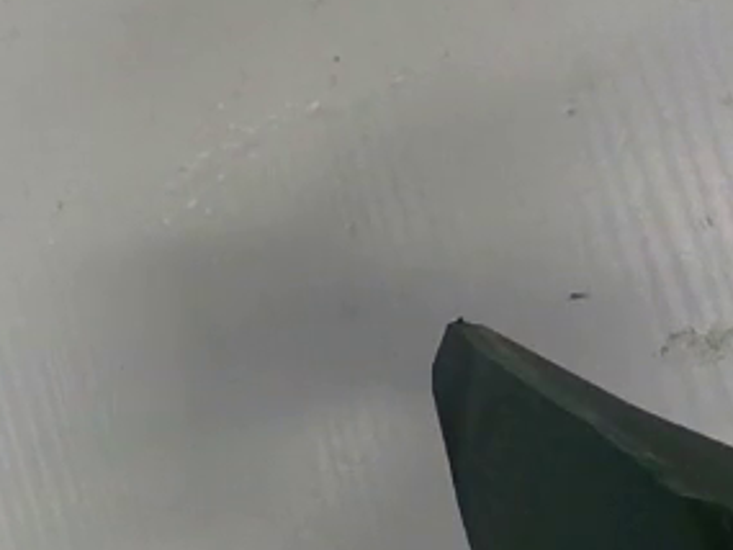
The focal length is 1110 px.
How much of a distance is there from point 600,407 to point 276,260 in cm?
13.7

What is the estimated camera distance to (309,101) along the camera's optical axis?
0.247m

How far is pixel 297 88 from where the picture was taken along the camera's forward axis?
9.75 inches

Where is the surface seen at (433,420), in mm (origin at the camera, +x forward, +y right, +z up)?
(246, 13, -30)

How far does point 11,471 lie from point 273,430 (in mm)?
65

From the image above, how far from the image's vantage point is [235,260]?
25.0 cm

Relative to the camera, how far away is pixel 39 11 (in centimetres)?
25.5

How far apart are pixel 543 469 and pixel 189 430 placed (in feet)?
0.472

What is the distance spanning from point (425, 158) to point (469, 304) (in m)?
0.032

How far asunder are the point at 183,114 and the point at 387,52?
4.7 cm

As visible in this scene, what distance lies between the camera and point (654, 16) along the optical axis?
238 mm

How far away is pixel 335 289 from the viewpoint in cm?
24.7

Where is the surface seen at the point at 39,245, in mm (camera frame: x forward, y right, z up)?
(256, -78, 7)

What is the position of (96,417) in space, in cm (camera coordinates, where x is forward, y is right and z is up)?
(25.5, -6.3, -3.4)

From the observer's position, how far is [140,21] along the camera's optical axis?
0.826ft

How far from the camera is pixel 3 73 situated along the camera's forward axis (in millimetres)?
256

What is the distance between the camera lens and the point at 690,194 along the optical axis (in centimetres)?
23.8

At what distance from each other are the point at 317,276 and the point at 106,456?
2.56 inches
